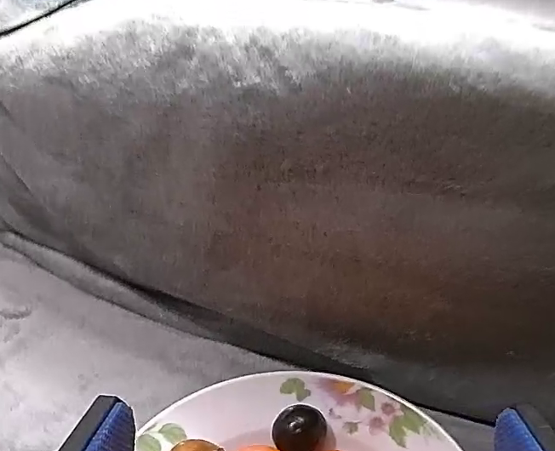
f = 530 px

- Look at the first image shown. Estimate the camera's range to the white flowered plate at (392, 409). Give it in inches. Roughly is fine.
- 9 in
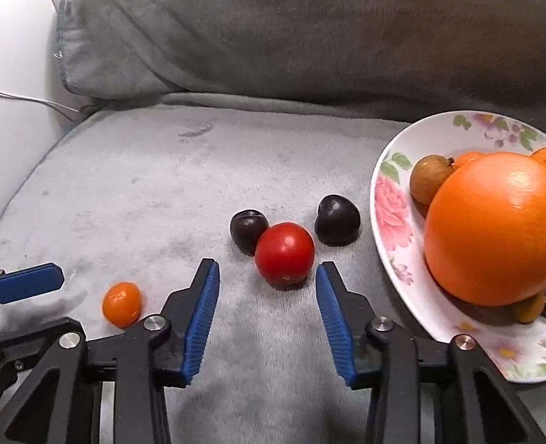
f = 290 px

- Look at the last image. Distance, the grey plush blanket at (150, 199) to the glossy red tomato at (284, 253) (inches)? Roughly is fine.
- 5 in
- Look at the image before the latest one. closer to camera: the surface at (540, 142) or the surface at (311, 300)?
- The surface at (540, 142)
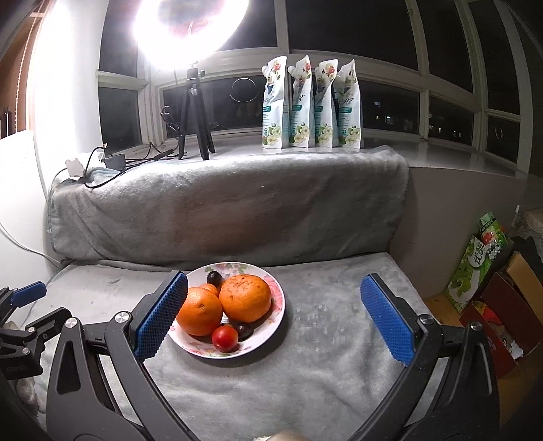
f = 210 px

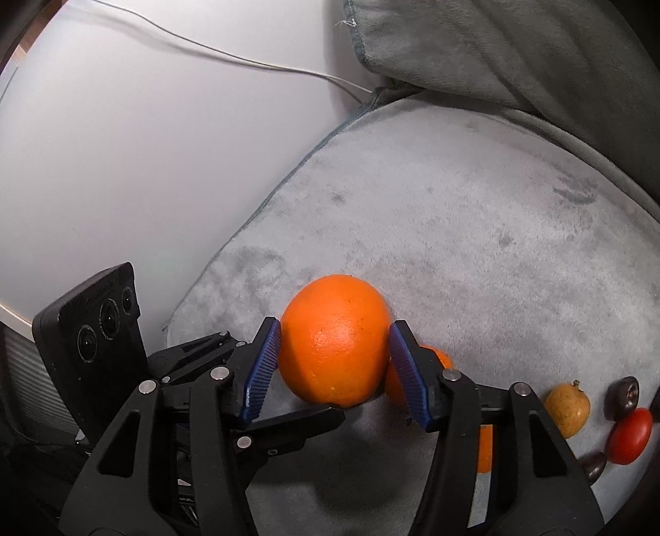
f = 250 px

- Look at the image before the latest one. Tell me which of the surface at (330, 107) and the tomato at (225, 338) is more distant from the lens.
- The surface at (330, 107)
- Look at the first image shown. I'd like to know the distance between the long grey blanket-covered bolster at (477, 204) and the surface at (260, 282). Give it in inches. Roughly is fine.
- 5 in
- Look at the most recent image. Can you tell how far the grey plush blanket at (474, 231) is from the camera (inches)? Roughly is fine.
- 6 in
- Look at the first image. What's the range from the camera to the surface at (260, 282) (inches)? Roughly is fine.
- 10 in
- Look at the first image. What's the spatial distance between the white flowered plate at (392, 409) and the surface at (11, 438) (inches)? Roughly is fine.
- 9 in
